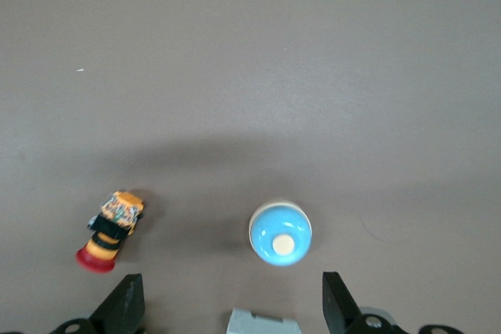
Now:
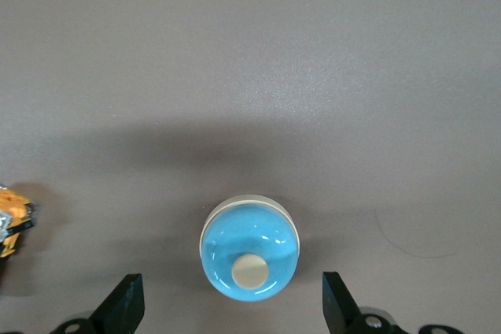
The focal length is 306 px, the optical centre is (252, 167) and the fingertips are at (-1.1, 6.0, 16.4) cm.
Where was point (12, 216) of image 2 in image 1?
[138, 209]
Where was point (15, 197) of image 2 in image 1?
[134, 197]
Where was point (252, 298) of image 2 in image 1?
[283, 264]
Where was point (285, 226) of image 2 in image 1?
[303, 220]
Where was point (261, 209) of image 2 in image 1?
[289, 208]
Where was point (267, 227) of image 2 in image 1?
[292, 219]
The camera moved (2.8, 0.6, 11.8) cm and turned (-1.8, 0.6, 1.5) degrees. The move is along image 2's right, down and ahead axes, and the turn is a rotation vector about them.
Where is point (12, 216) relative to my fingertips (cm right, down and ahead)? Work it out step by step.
Match in image 1: (138, 209)
Lens distortion: small
With the camera's turn undone = (138, 209) rotated by (1.8, -0.6, -1.5) degrees = (136, 202)
Parallax in x = 136 - 12 = 124 px
Pixels from centre = 136 - 252 = -116 px
Depth = (focal length * move right - pixels from centre * move ahead) / parallax = (306 * 2.8 - (-116) * 11.8) / 124 = (856.8 - (-1368.8)) / 124 = 2225.6 / 124 = 17.9 cm
Right of the camera: about -14.2 cm
Down from the camera: about 2.9 cm
From the fingertips = (right, down, depth) - fingertips = (-14.2, 2.9, 17.9) - (-1.1, 6.0, 16.4) = (-13.1, -3.1, 1.5) cm
Between the fingers? no
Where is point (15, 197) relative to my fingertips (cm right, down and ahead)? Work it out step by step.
Match in image 1: (134, 197)
Lens distortion: small
With the camera's turn undone = (134, 197) rotated by (1.8, -0.6, -1.5) degrees = (131, 191)
Parallax in x = 131 - 15 = 116 px
Pixels from centre = 131 - 252 = -121 px
Depth = (focal length * move right - pixels from centre * move ahead) / parallax = (306 * 2.8 - (-121) * 11.8) / 116 = (856.8 - (-1427.8)) / 116 = 2284.6 / 116 = 19.7 cm
Right of the camera: about -15.5 cm
Down from the camera: about 1.9 cm
From the fingertips = (right, down, depth) - fingertips = (-15.5, 1.9, 19.7) - (-1.1, 6.0, 16.4) = (-14.4, -4.1, 3.3) cm
Between the fingers? no
